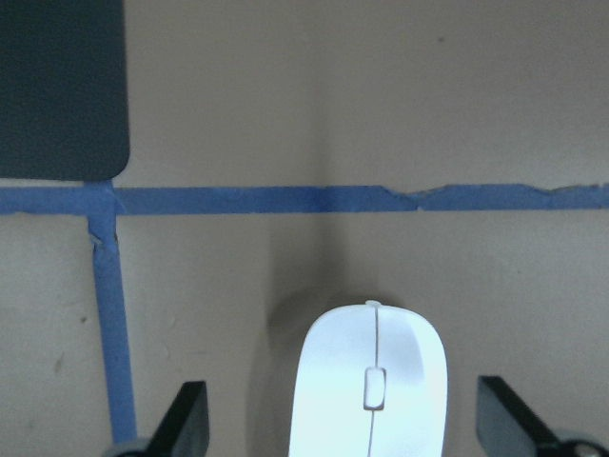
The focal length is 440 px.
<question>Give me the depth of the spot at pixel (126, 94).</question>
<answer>5.8in</answer>
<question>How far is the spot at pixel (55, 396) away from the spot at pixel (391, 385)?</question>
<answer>5.2in</answer>
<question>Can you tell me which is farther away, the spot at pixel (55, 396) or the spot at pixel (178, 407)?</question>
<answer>the spot at pixel (55, 396)</answer>
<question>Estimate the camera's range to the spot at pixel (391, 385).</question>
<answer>6.1in</answer>
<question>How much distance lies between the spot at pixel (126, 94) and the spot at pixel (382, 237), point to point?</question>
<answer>4.1in</answer>
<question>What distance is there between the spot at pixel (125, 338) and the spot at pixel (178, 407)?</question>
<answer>2.2in</answer>
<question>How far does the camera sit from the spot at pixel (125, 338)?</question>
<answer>6.7in</answer>
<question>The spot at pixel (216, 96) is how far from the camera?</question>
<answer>5.9in</answer>
